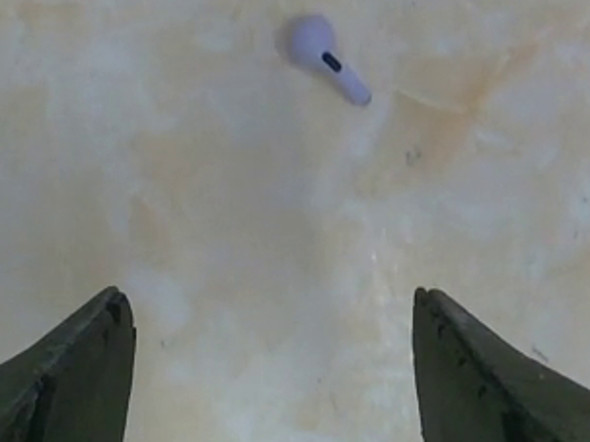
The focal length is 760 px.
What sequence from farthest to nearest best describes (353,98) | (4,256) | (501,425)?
(353,98) > (4,256) > (501,425)

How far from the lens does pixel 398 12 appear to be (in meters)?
0.253

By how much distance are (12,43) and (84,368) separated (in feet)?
0.481

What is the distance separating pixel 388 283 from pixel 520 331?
51 mm

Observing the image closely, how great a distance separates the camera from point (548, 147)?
0.267 m

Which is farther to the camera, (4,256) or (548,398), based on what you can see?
(4,256)

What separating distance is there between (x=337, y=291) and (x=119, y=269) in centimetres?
7.0

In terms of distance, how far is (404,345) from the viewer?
25.4 centimetres

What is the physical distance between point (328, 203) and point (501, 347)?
136 millimetres

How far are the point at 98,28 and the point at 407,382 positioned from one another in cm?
15.1

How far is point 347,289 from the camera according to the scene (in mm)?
249

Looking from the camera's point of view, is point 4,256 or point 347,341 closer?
point 4,256

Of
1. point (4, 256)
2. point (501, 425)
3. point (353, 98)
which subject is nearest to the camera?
point (501, 425)

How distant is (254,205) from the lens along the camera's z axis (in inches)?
9.52

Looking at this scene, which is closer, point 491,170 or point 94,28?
point 94,28

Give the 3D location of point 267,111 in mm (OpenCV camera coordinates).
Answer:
(-9, -35, 243)

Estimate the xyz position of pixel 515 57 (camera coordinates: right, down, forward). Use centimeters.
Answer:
(7.6, -5.6, 26.4)

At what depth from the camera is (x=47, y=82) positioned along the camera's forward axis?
0.744 ft

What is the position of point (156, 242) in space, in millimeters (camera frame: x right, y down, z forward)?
(-43, 7, 235)

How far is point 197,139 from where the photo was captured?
0.238m

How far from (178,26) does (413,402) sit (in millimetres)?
144

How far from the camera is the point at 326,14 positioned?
24.8 centimetres

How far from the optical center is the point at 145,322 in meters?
0.234
